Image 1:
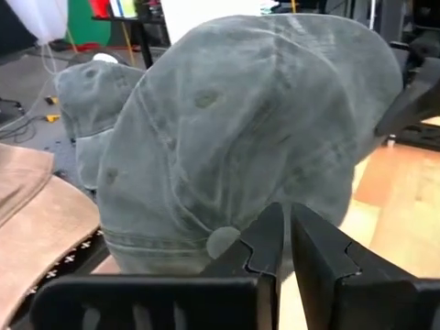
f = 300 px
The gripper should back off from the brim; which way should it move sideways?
Right
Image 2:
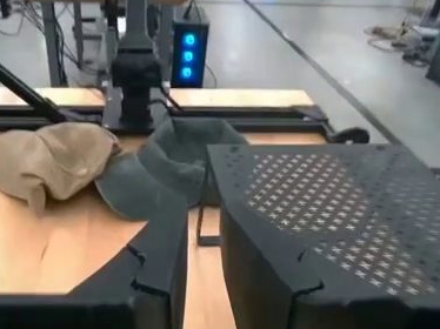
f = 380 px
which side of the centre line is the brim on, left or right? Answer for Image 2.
Left
